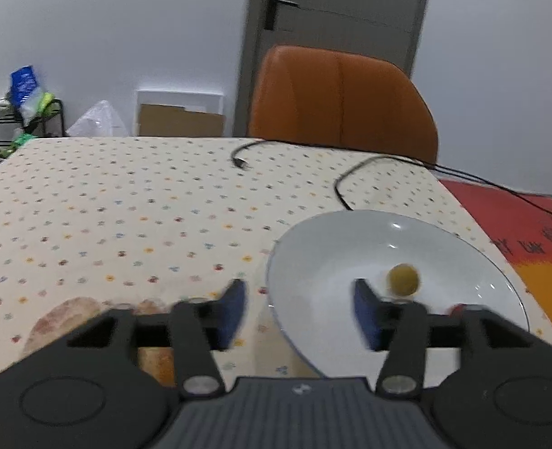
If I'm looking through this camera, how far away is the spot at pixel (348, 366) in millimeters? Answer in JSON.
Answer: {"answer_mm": 200}
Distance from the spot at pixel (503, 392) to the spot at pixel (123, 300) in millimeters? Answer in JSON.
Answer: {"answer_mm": 243}
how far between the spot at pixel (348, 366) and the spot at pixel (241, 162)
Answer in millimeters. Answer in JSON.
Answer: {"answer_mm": 312}
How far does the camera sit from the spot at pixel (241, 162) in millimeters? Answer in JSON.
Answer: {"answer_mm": 442}
